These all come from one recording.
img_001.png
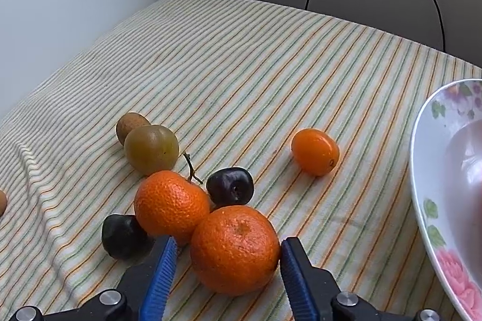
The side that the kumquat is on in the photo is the right.
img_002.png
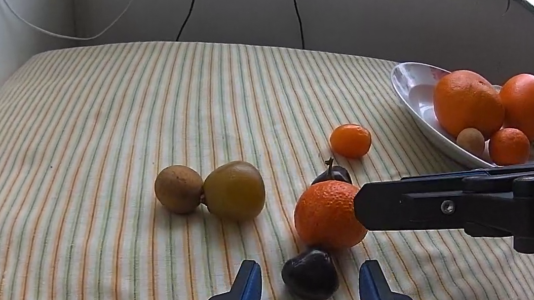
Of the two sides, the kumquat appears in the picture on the right.
